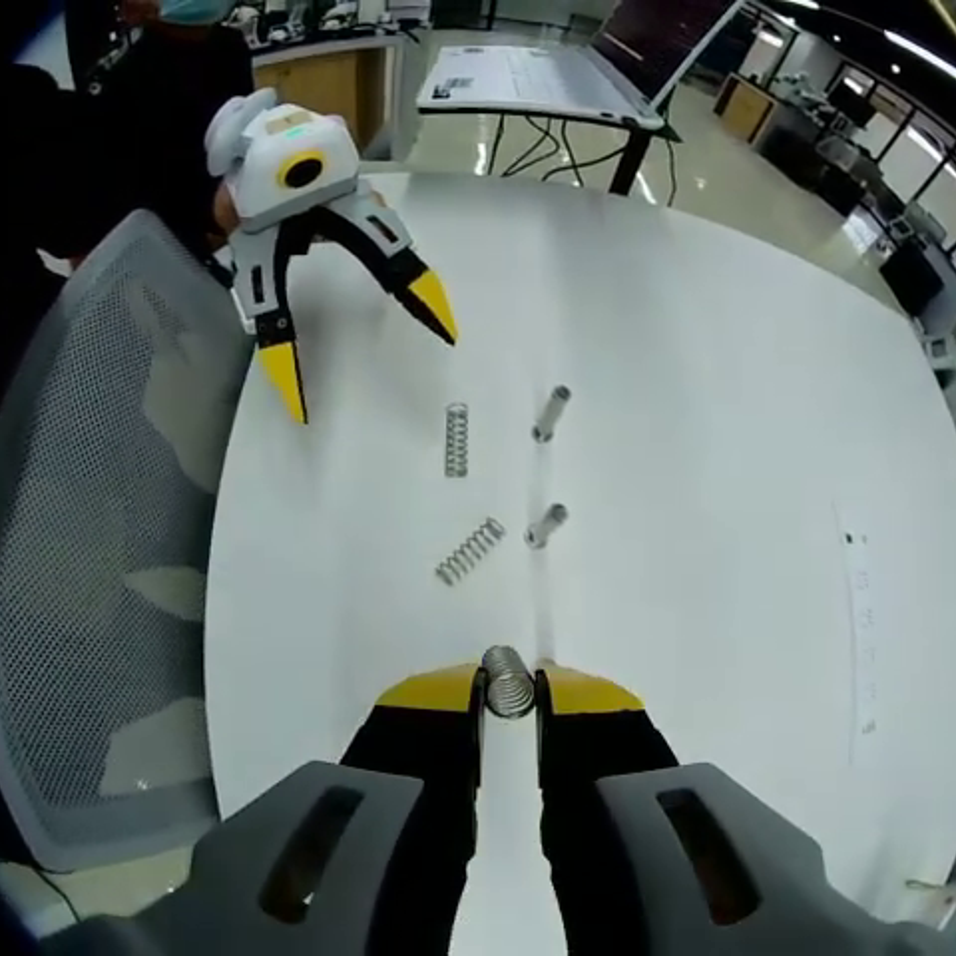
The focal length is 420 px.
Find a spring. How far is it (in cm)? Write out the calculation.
Position in the image: (488, 536)
Endpoints: (443, 578), (500, 525)
Size in pixels = √((500 − 443)² + (578 − 525)²) = 78 px
Real size ≈ 5.2 cm
Distance from the camera = focal length × real size / size in pixels = 420 × 5.2 / 78 = 28.0 cm
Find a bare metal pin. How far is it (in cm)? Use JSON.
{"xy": [558, 397], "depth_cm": 26.7}
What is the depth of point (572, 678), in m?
0.102
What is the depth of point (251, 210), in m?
0.164
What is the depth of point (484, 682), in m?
0.118
